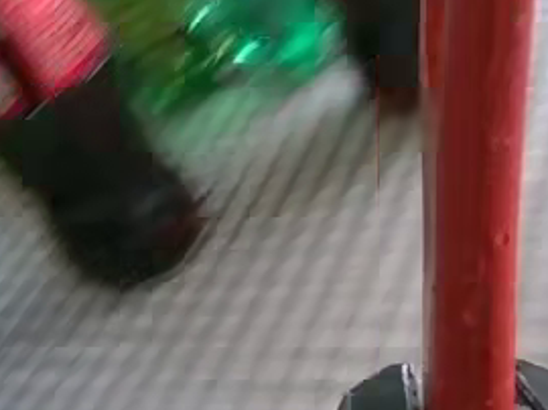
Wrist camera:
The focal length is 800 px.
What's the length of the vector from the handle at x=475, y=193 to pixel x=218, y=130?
31.2 cm
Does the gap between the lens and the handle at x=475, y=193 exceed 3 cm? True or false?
true
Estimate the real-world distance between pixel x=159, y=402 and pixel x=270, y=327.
4.1 cm
